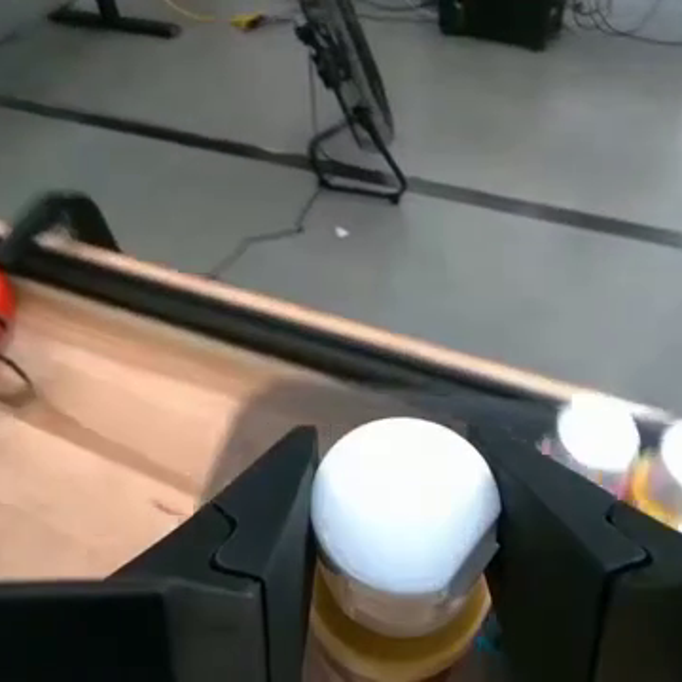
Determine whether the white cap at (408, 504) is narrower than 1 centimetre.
No
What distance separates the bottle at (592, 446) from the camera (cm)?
It's 20.7 centimetres away.
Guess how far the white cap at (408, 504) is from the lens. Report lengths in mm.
Approximately 89 millimetres.
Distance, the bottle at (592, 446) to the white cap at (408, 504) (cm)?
Close to 14.0 centimetres.
